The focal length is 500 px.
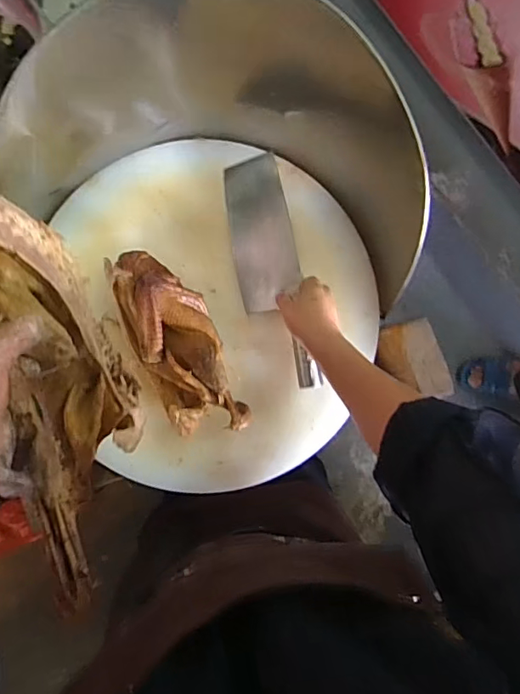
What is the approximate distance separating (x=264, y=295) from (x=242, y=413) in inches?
6.55

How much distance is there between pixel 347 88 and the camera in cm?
50.5

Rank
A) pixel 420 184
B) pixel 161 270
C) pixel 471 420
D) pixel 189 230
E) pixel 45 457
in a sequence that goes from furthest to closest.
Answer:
pixel 189 230 > pixel 161 270 > pixel 420 184 > pixel 471 420 > pixel 45 457

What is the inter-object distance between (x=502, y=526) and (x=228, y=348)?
1.423 feet

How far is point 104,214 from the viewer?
0.689 metres

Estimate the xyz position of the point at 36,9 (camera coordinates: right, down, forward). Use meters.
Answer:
(-0.239, -0.360, 0.537)

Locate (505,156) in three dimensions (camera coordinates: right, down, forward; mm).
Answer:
(699, -542, 1436)

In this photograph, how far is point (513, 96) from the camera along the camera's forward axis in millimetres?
1274

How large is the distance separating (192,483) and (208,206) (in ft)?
1.247

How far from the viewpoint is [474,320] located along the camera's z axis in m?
1.510

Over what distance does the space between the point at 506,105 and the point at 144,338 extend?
121.3 cm

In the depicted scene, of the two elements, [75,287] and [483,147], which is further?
[483,147]

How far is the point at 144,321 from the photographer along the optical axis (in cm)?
62.0

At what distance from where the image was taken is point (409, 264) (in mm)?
633

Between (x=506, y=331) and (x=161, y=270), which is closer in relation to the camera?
(x=161, y=270)

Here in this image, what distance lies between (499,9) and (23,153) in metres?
1.159

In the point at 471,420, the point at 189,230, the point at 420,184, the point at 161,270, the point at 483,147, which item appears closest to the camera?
the point at 471,420

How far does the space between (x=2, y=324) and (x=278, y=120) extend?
487 mm

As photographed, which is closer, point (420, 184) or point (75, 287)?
point (75, 287)

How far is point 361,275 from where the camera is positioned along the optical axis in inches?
27.34

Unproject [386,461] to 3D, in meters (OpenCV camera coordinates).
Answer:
(0.111, 0.100, 0.442)

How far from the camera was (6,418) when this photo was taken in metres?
0.358

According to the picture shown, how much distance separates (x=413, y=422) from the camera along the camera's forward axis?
0.426 m
